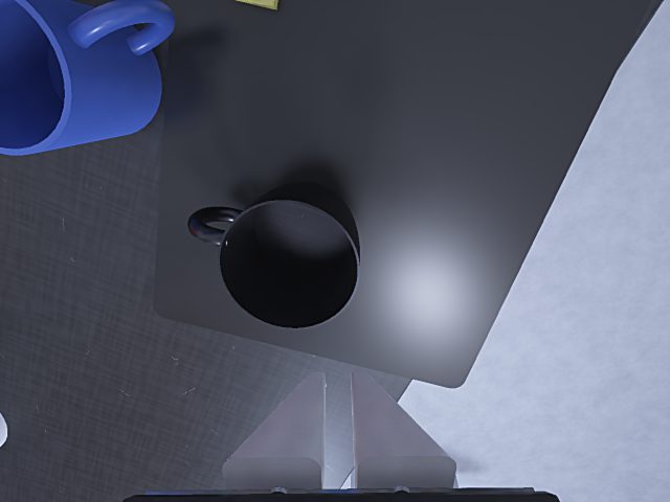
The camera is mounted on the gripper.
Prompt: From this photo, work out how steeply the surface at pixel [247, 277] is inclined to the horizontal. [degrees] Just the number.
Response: 88

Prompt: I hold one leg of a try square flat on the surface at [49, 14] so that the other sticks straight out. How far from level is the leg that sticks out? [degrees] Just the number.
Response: 0

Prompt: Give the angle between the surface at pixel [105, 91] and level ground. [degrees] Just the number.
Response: 90

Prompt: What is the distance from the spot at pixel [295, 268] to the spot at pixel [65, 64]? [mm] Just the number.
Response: 171

